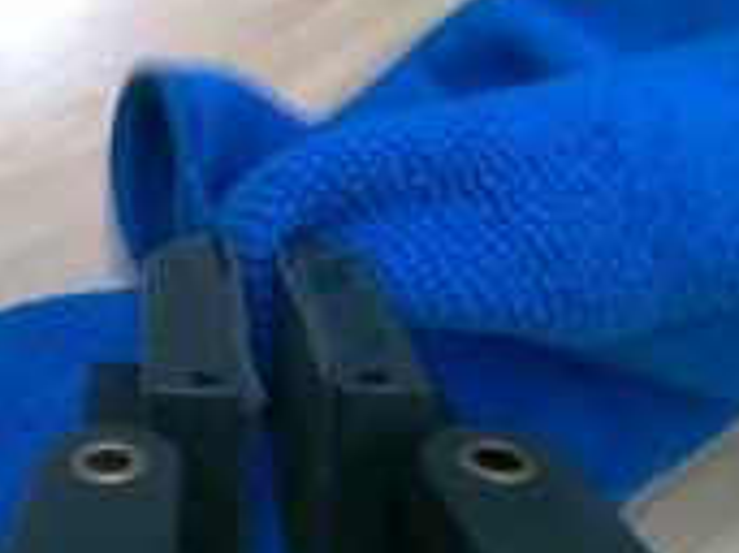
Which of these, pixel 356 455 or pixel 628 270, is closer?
pixel 356 455

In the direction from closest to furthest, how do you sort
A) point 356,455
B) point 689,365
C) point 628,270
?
point 356,455 < point 628,270 < point 689,365

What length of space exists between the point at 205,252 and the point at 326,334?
2.4 cm

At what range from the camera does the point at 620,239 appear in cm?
12.9

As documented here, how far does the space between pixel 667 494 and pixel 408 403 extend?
15.6 cm

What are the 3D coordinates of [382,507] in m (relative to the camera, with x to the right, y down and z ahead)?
(0.001, 0.019, 0.079)

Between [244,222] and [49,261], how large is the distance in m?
0.107

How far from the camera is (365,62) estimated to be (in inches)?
11.06

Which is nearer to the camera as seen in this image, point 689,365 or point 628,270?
point 628,270

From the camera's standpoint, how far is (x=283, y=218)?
0.118 metres

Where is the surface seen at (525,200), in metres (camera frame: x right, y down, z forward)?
(0.019, -0.010, 0.129)

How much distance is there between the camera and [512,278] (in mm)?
125

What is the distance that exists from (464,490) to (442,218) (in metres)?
0.061

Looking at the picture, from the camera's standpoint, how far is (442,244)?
125 millimetres

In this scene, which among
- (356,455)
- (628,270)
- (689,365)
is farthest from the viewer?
(689,365)

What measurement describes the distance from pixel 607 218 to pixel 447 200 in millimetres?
20

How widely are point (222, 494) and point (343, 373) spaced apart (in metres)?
0.014

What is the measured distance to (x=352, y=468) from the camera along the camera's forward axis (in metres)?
0.078

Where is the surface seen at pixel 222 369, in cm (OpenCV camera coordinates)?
(-1.3, 0.8, 8.0)

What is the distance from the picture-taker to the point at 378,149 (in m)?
0.124

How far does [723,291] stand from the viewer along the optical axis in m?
0.133

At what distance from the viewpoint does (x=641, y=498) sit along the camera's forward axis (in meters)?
0.216
